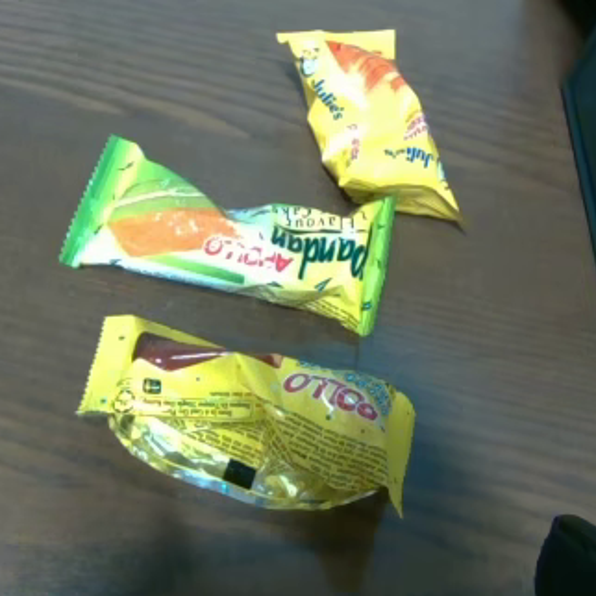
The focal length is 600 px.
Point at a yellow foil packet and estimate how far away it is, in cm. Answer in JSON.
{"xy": [274, 428], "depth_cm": 18.5}
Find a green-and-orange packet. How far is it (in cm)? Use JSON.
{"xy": [295, 256], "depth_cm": 22.4}
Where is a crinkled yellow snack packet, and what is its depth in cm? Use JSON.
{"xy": [369, 123], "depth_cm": 26.3}
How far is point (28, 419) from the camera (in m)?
0.203
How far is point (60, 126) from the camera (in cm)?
27.9
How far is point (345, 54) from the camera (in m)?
0.277
